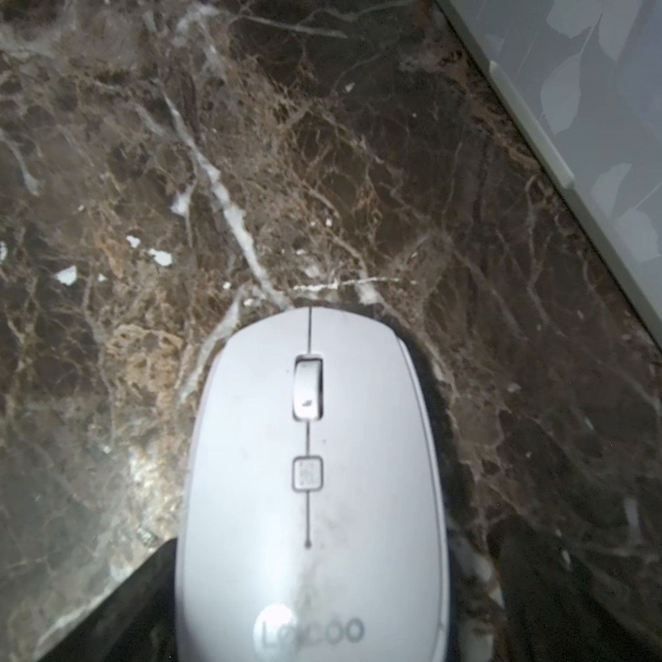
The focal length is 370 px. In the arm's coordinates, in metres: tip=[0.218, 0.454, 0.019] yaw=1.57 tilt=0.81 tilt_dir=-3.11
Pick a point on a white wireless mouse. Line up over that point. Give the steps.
White wireless mouse: pixel (314, 548)
Going straight down, the gripper lands at: (346, 552)
Gap right in the image ≈ -0.005 m
Gap up in the image ≈ 0.004 m
Image right, in the arm's axes = (cos(yaw), sin(yaw)) = (cos(1.57), sin(1.57)) = (0.001, 1.000)
Image up, in the arm's axes = (-sin(yaw), cos(yaw)) = (-1.000, 0.001)
Move = gap right × image right + gap up × image up = -0.005 × (0.001, 1.000) + 0.004 × (-1.000, 0.001) = (-0.004, -0.005) m
Target = tip + move = (0.218, 0.454) + (-0.004, -0.005) = (0.214, 0.449) m
Length of the move = √((-0.004)² + (-0.005)²) = 0.006 m
Lined up already (within 0.02 m)? 0.006 < 0.02, so yes
